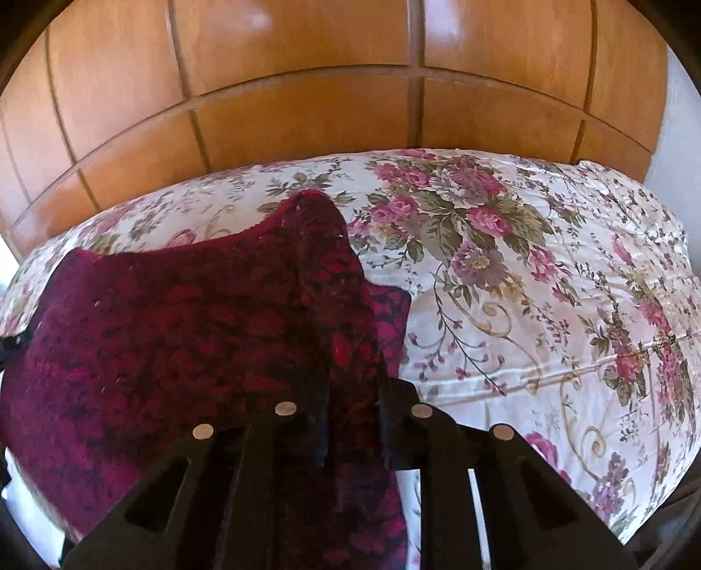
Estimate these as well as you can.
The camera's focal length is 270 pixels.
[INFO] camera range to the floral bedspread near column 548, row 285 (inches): 8.6
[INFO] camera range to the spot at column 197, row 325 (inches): 6.6
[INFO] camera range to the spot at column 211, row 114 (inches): 15.0
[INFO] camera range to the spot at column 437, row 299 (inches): 8.4
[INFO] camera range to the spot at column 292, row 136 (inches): 17.2
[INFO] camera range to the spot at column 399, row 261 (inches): 9.6
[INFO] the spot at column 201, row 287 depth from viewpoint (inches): 7.1
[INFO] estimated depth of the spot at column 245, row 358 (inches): 6.1
